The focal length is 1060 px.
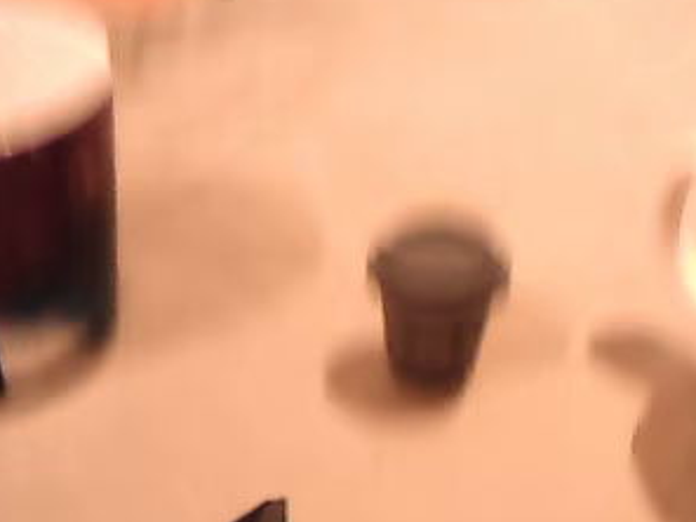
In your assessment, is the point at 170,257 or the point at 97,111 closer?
the point at 97,111

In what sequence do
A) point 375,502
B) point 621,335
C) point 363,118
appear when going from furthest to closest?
point 363,118 → point 621,335 → point 375,502

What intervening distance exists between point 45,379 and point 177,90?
0.165 meters

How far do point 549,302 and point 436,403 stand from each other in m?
0.057

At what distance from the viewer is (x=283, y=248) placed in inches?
12.83

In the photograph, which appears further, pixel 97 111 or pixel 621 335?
pixel 621 335

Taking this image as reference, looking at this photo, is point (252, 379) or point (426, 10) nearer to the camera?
point (252, 379)

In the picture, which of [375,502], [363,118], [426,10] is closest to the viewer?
[375,502]

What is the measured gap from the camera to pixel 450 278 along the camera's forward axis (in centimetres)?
25.3

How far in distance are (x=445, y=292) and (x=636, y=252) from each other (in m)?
0.107

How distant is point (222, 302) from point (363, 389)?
0.053 metres

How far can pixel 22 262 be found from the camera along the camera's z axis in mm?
247

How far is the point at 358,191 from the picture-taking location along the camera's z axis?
354 millimetres

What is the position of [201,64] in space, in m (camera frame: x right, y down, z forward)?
(-0.056, -0.076, 0.421)

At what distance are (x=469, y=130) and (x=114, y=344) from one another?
0.538 ft

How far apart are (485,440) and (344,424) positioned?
1.39 inches

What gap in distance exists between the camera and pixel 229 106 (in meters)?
0.397

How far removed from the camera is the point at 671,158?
380mm

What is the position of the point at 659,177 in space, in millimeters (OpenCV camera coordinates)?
(110, -30, 369)

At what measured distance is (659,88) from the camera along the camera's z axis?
16.74 inches

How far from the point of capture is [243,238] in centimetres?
33.0

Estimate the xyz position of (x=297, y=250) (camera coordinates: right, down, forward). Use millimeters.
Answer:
(-15, -3, 326)

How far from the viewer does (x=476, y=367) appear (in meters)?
0.283
